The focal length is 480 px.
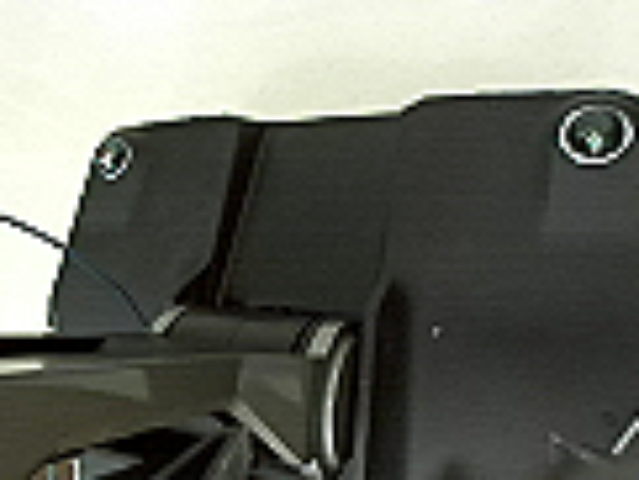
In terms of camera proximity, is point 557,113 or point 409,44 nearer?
point 557,113

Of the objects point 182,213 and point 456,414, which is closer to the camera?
point 456,414

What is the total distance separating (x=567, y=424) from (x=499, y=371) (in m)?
0.061

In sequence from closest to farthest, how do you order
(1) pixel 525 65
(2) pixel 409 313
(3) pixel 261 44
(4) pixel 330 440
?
(4) pixel 330 440, (2) pixel 409 313, (1) pixel 525 65, (3) pixel 261 44

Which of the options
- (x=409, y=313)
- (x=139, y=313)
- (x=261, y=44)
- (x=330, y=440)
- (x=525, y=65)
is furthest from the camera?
(x=261, y=44)

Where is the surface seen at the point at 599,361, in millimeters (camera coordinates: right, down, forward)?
(218, 95, 368)

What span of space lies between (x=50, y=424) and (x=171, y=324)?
24.0 centimetres

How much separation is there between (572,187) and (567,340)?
13.0 centimetres

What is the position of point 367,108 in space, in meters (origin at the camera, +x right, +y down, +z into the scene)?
(0.081, -0.226, 0.815)

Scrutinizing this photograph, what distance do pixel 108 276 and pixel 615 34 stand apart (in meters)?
0.772

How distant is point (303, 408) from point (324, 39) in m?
0.722

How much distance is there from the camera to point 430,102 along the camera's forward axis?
47.2cm

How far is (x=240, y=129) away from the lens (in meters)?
0.564

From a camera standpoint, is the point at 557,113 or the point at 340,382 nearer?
the point at 340,382

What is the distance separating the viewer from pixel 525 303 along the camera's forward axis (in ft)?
1.298

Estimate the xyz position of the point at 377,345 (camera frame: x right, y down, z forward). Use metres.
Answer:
(0.051, 0.092, 0.414)

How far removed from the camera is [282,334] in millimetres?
370

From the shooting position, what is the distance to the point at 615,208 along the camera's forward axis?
391mm

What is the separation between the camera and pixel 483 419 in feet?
1.249

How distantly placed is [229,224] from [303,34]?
0.507 meters

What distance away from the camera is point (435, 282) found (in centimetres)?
41.9

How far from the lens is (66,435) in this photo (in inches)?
6.84

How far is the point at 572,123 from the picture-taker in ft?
1.356
